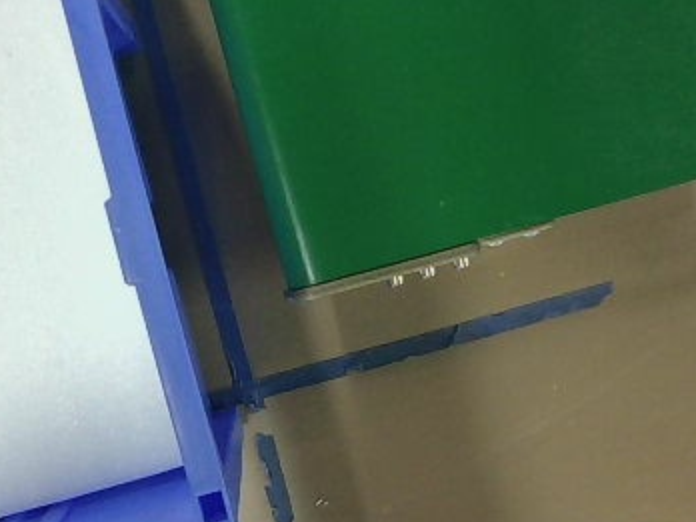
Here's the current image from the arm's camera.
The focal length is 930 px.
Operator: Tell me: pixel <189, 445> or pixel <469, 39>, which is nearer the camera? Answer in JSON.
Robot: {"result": "pixel <189, 445>"}
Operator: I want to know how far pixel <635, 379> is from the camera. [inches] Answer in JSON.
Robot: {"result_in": 18.4}
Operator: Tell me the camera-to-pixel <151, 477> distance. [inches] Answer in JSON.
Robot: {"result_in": 16.8}
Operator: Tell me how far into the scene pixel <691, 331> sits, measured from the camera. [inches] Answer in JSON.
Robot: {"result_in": 18.4}
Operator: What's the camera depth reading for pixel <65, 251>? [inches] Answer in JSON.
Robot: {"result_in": 16.1}
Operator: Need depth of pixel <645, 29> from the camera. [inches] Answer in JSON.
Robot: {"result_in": 15.2}
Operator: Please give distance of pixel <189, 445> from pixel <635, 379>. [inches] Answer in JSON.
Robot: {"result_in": 9.5}
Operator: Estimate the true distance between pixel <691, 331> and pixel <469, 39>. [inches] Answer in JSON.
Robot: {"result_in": 7.5}
